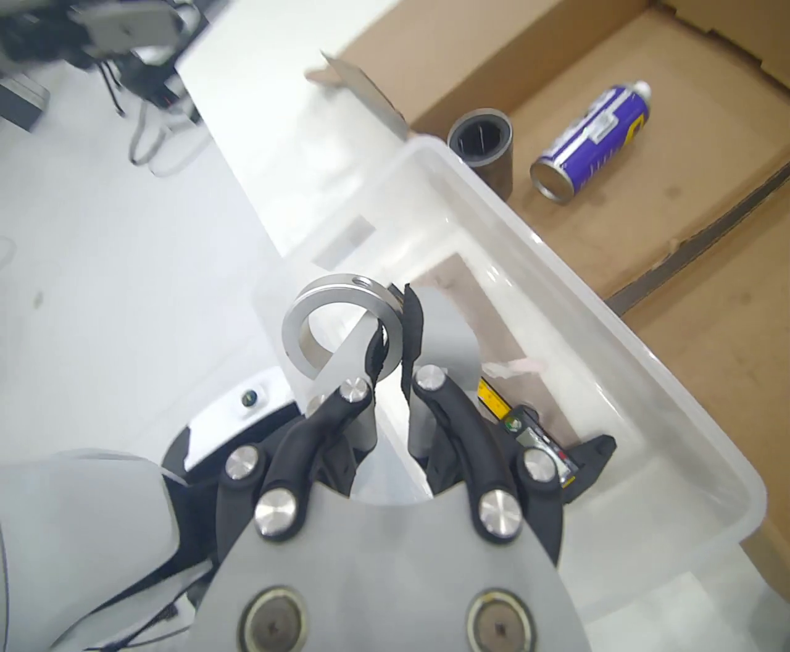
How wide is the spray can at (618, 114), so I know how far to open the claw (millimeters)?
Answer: 39
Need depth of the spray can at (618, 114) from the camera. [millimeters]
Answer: 217
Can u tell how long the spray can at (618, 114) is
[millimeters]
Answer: 117
